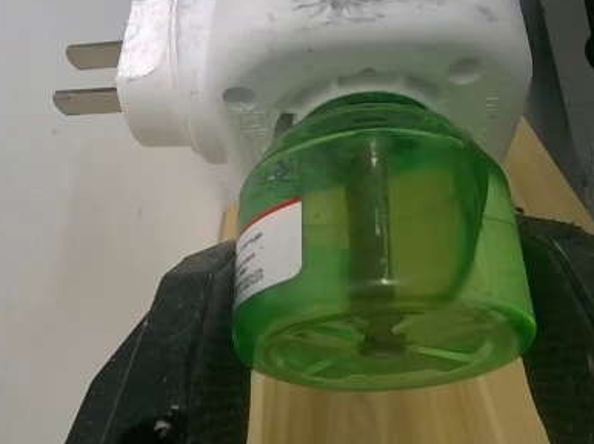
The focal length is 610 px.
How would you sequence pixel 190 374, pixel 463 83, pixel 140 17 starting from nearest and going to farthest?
pixel 190 374, pixel 463 83, pixel 140 17

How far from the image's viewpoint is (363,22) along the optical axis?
8.5 centimetres

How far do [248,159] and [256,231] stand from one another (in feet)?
0.097

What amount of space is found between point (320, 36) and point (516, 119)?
39mm

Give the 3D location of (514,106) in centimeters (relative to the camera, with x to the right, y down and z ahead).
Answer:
(3.6, -1.9, 9.8)

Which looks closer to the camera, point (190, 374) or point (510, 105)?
point (190, 374)

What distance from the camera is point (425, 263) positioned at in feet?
0.228

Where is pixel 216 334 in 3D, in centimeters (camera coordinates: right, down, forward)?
(-1.0, 1.4, 7.7)

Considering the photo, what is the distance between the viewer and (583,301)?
0.226 feet

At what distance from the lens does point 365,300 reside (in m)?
0.069

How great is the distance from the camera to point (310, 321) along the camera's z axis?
0.072 m

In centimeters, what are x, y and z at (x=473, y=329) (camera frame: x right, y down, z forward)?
(2.2, 1.3, 7.5)

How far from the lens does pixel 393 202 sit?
2.85 inches

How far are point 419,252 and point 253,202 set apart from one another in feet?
0.082

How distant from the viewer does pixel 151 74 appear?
10.8 centimetres

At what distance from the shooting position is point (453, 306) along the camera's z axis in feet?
0.227

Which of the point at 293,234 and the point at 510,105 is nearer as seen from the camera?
the point at 293,234

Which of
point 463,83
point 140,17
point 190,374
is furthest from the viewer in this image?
point 140,17

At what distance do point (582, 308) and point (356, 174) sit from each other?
0.101 feet

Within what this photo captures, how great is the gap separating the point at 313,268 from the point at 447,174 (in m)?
0.021

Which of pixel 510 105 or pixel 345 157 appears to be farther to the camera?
pixel 510 105

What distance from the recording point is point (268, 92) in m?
0.091
